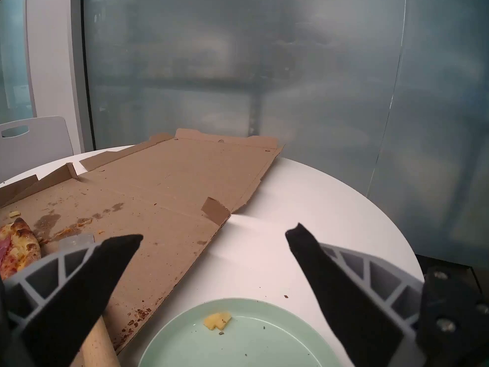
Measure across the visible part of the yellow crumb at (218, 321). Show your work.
True size ≈ 2.8 cm
Edge pixels: (203, 321), (229, 321)
Size in the image = 229 - 203 = 26 px
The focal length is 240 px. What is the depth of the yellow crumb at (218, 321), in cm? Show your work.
Depth = focal length * true size / size in the image = 240 * 2.8 / 26 = 25.8 cm
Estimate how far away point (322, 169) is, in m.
0.835
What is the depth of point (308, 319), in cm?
26.0
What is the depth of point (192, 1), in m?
0.850
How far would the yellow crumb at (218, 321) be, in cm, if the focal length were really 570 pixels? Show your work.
Depth = focal length * true size / size in the image = 570 * 2.8 / 26 = 61.4 cm
